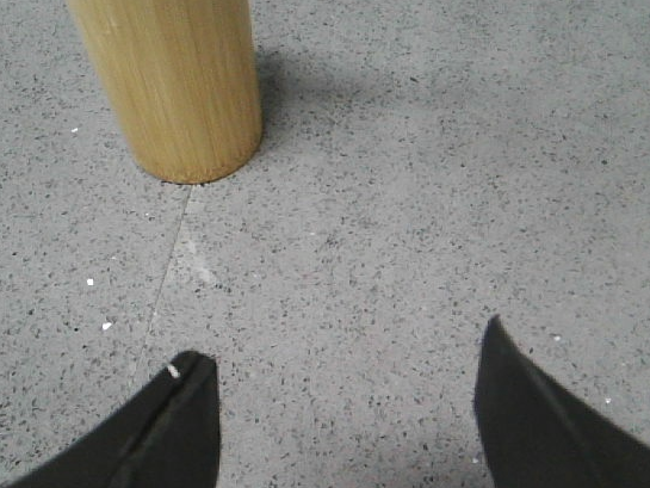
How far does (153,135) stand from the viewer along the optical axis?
302 mm

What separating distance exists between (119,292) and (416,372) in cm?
15.4

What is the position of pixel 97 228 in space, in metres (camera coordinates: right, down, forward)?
(-0.124, -0.009, 0.322)

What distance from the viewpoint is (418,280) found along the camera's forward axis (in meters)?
0.305

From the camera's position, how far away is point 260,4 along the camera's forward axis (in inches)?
16.59

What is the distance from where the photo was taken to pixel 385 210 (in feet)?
1.076

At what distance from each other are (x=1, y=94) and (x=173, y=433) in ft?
1.180

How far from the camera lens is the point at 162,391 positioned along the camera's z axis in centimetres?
9.5

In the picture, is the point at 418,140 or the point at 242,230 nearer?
the point at 242,230

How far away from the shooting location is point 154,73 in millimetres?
265

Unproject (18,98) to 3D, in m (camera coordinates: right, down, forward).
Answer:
(-0.193, -0.092, 0.374)

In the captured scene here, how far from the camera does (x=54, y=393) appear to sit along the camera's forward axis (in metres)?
0.276

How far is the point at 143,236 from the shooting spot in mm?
319

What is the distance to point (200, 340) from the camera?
289 mm

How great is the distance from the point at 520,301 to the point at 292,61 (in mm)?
214

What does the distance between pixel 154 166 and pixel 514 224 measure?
20.2cm

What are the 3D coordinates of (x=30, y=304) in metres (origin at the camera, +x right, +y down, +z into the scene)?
(-0.147, 0.030, 0.299)

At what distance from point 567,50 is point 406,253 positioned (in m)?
0.199

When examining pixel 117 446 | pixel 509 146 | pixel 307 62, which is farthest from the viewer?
pixel 307 62

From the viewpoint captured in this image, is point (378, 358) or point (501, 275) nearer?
point (378, 358)

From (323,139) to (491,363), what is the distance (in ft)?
0.875

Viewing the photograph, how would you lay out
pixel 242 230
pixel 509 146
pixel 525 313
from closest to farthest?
pixel 525 313, pixel 242 230, pixel 509 146
